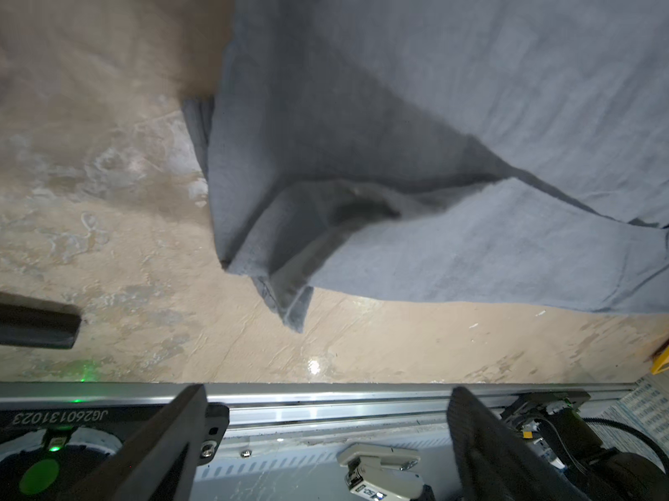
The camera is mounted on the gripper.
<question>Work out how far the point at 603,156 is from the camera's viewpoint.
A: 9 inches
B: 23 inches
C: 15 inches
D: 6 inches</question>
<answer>D</answer>
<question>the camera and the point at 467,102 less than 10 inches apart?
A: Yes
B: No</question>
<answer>A</answer>
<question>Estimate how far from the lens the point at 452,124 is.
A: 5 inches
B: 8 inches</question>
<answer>A</answer>
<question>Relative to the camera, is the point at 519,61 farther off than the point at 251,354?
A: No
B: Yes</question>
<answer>A</answer>
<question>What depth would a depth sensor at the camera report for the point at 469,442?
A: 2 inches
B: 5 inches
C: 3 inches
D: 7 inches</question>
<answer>C</answer>
